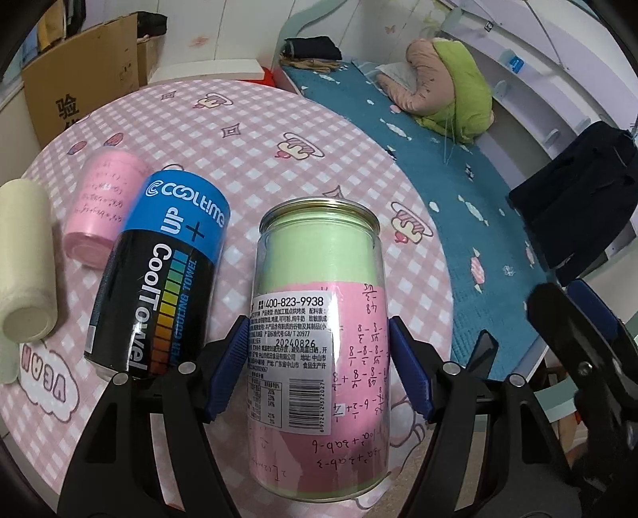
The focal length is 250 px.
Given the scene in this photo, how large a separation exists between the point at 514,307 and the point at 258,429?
897 millimetres

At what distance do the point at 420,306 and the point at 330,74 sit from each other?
1413 millimetres

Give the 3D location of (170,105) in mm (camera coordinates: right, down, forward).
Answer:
(-201, -205, 240)

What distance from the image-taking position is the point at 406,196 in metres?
0.260

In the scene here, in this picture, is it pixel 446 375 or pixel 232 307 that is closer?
pixel 446 375

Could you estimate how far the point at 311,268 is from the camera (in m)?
0.095

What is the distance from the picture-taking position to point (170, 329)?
0.085 meters

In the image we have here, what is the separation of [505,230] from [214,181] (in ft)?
3.711

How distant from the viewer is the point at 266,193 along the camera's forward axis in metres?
0.206

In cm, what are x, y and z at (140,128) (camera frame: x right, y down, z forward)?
(-21.5, -15.4, 20.7)

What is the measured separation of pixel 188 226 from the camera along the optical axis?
0.353ft

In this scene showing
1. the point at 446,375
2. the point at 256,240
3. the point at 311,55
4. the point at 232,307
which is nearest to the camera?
the point at 446,375

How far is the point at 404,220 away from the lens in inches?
9.39

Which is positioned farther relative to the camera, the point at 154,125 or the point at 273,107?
the point at 273,107

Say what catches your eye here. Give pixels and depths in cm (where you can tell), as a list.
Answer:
- pink checked table [279,120]: 27.1 cm
- pink roll [104,199]
- clear can [319,343]
- cream roll [26,255]

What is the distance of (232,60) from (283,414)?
164.3cm

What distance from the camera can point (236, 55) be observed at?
1.051m

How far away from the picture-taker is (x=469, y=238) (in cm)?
72.1
